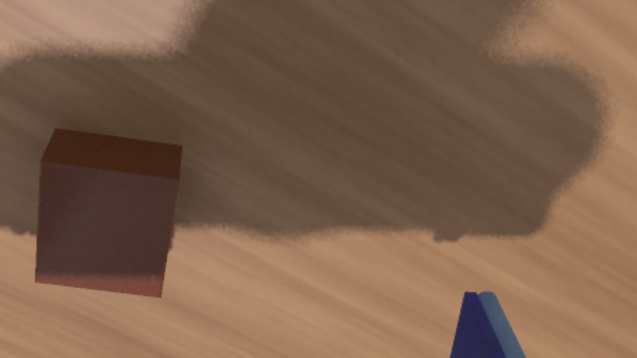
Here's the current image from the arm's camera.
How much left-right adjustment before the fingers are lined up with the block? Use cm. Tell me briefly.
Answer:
Roughly 2.4 cm left.
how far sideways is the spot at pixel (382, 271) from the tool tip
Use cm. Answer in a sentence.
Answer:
It's 3.8 cm right.
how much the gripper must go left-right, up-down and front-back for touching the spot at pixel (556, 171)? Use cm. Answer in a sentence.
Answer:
Travel 7.5 cm right, 1.5 cm up and 3.3 cm forward.
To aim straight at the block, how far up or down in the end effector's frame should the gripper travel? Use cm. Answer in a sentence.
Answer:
You need 1.4 cm up.
